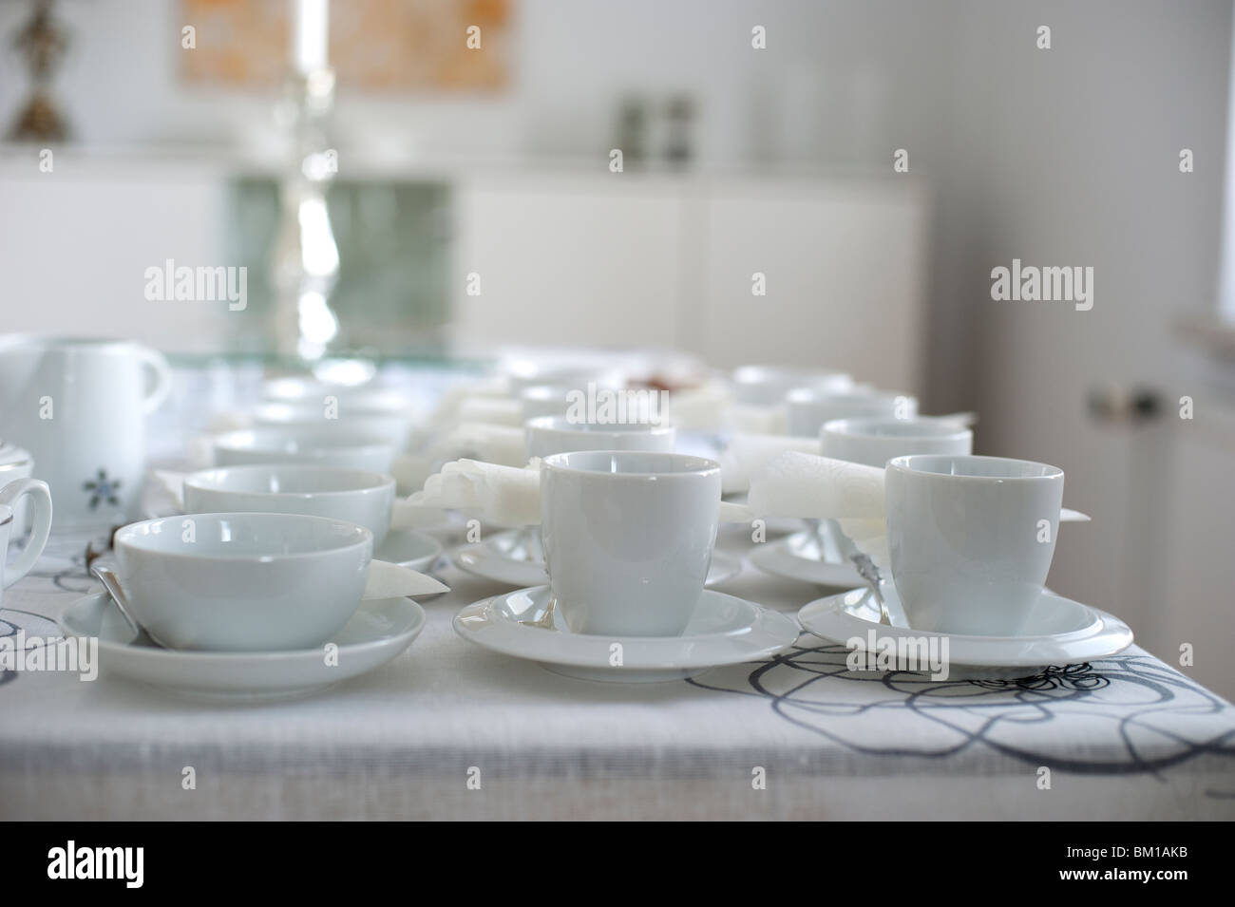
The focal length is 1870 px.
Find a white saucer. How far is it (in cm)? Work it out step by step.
Location: (245, 667)
Endpoints: (66, 634), (418, 634)
Span in pixels = 418 - 66 = 352 px
True span ~ 15.0 cm
Depth = focal length * true span / span in pixels = 1870 * 15.0 / 352 = 79.7 cm
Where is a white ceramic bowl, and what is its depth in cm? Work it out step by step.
Location: (242, 577)
Endpoints: (122, 577), (366, 577)
Span in pixels = 366 - 122 = 244 px
True span ~ 10.6 cm
Depth = focal length * true span / span in pixels = 1870 * 10.6 / 244 = 81.2 cm
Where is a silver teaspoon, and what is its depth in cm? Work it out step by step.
Location: (119, 597)
Endpoints: (94, 563), (164, 648)
Span in pixels = sqrt((164 - 94)**2 + (648 - 563)**2) = 110 px
True span ~ 5.1 cm
Depth = focal length * true span / span in pixels = 1870 * 5.1 / 110 = 86.7 cm
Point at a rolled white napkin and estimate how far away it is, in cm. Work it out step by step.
Location: (834, 498)
Endpoints: (752, 482), (1086, 519)
Span in pixels = sqrt((1086 - 752)**2 + (519 - 482)**2) = 336 px
True span ~ 17.2 cm
Depth = focal length * true span / span in pixels = 1870 * 17.2 / 336 = 95.7 cm
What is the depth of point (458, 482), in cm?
96.1
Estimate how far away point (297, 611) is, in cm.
80.7
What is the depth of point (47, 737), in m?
0.763
